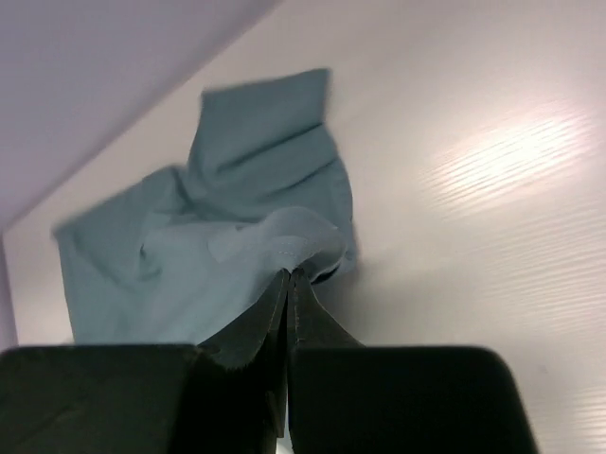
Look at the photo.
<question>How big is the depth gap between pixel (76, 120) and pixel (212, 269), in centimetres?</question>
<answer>7.3 cm</answer>
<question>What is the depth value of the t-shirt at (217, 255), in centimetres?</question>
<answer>46.3 cm</answer>
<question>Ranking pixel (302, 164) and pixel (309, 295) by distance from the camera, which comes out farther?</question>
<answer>pixel (302, 164)</answer>
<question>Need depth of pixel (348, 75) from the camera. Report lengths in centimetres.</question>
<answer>39.6 cm</answer>
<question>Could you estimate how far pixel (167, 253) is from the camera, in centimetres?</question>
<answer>50.9 cm</answer>
